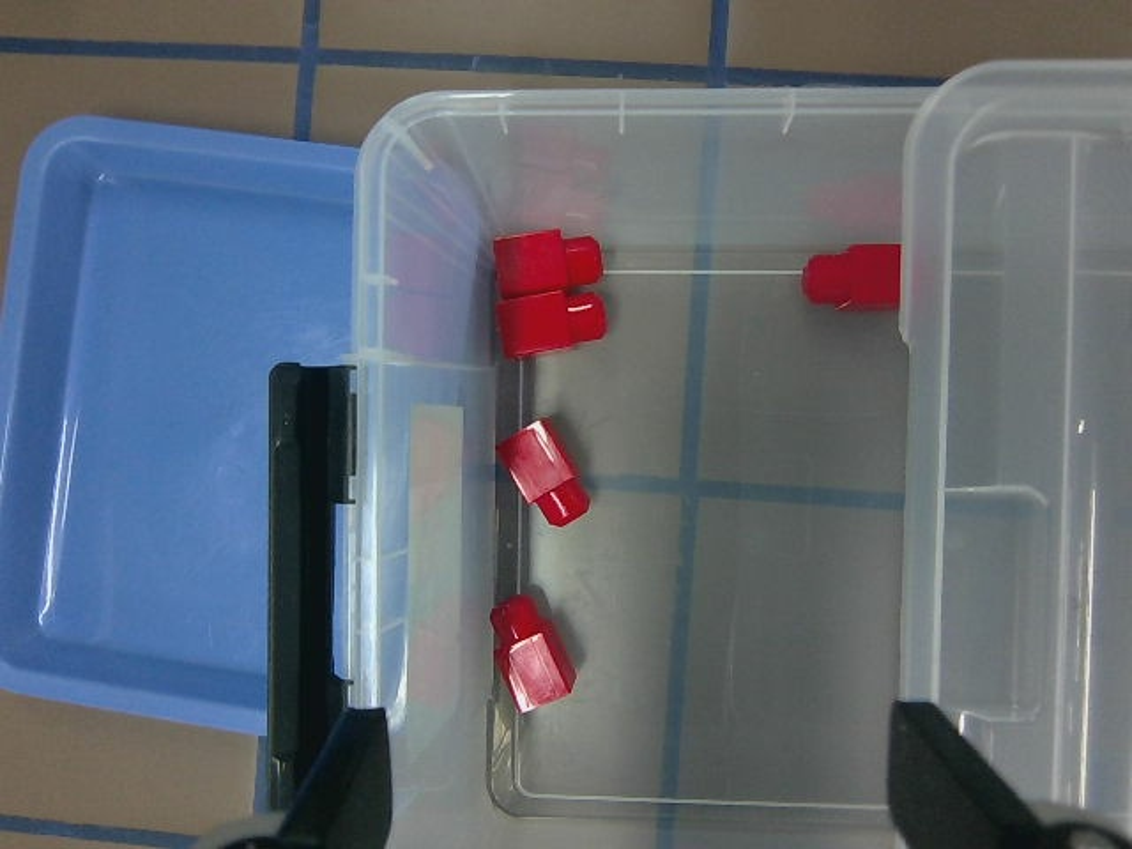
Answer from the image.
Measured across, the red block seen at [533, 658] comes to 4 centimetres.
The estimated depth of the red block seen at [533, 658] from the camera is 44 centimetres.
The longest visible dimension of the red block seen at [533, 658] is 6 centimetres.
